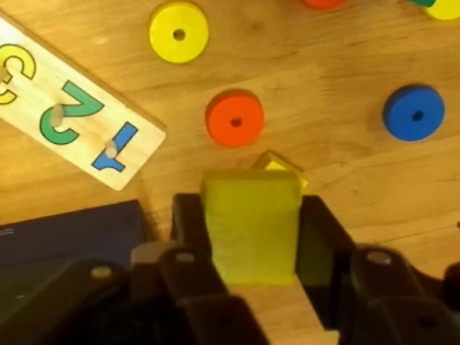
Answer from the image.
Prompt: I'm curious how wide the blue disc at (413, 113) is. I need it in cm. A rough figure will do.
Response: Approx. 4 cm.

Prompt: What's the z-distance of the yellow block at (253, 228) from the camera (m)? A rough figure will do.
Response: Approx. 0.16 m.

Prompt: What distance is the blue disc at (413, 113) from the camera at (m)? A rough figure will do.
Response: Approx. 0.38 m.

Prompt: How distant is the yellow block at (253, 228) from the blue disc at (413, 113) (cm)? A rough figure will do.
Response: Approx. 26 cm.

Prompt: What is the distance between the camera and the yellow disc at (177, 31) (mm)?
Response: Approx. 350 mm.

